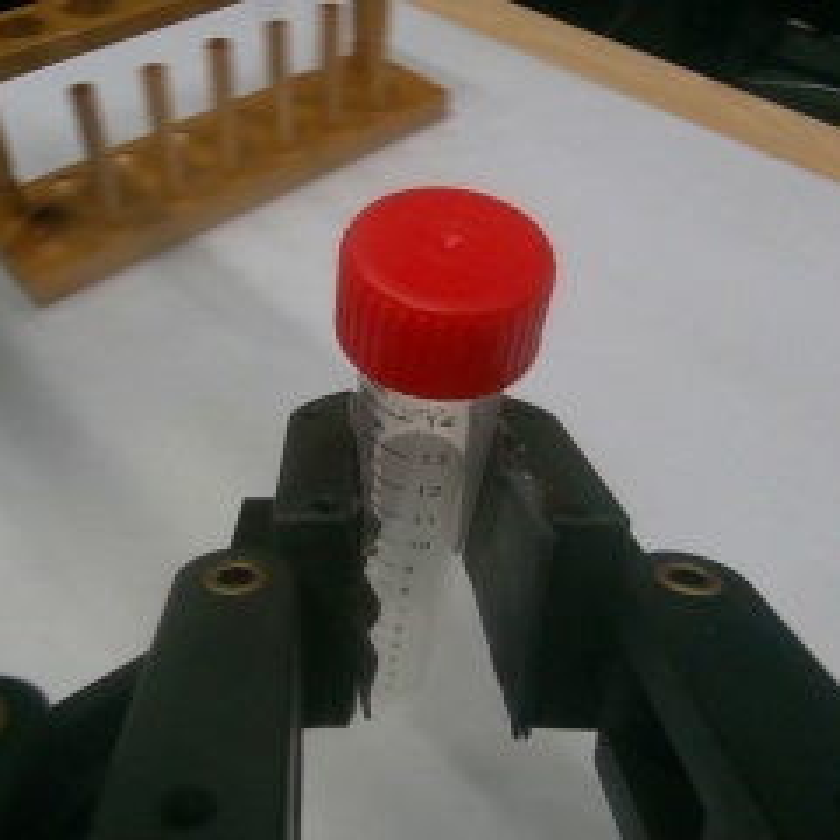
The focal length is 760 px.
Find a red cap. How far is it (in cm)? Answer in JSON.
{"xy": [449, 253], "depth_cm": 6.8}
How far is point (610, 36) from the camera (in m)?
1.40
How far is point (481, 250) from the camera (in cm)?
6.8
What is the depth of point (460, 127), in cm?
40.1
